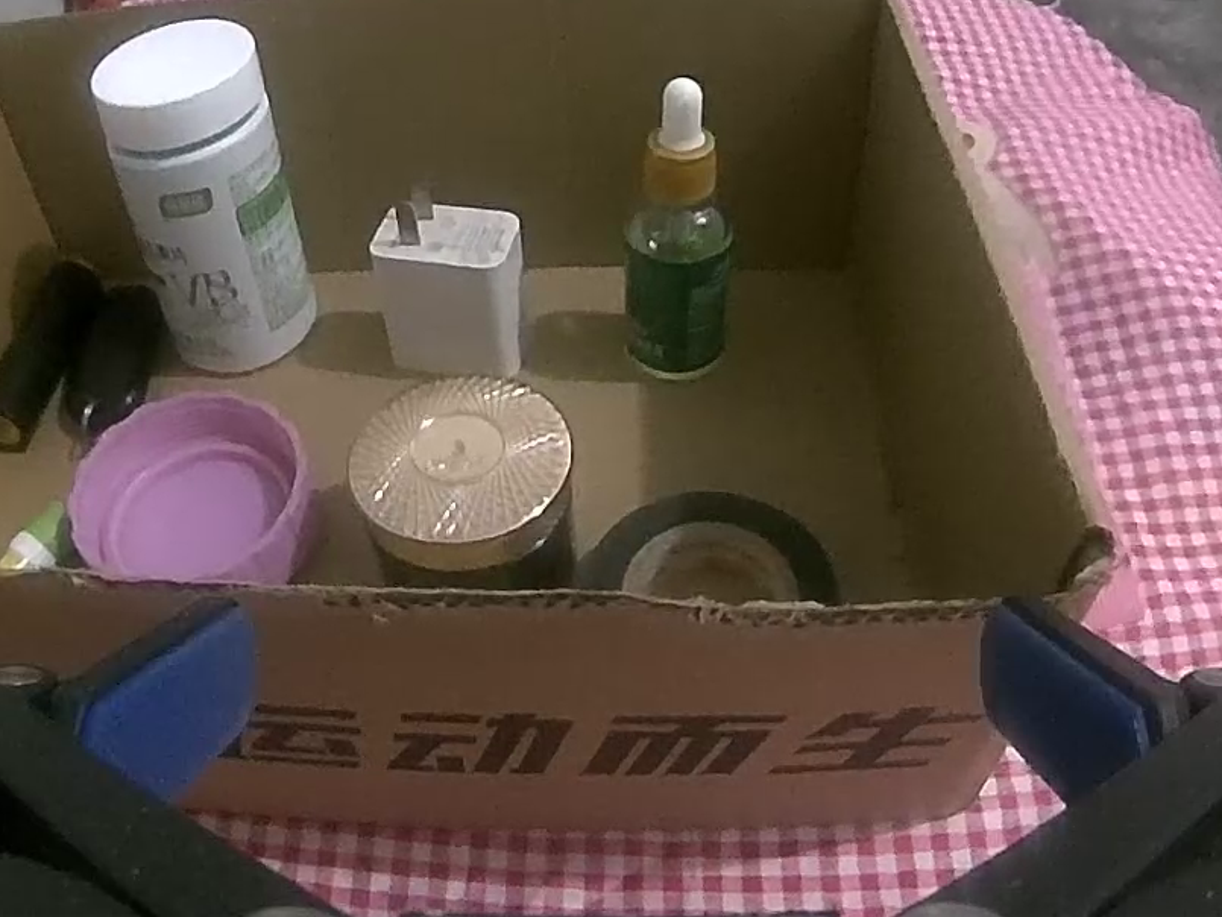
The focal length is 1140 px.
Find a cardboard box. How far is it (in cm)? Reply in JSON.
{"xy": [677, 696], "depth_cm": 18.9}
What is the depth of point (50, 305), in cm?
35.5
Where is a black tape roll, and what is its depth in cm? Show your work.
Position in the image: (686, 545)
Edge pixels: (596, 545), (823, 548)
Apparent size = √((823 − 596)² + (548 − 545)²) = 227 px
Physical size ≈ 5.8 cm
Distance = focal length × physical size / apparent size = 1140 × 5.8 / 227 = 29.1 cm
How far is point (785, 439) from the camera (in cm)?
33.2
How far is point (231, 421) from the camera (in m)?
0.319
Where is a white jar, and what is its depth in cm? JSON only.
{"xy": [179, 93], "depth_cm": 28.9}
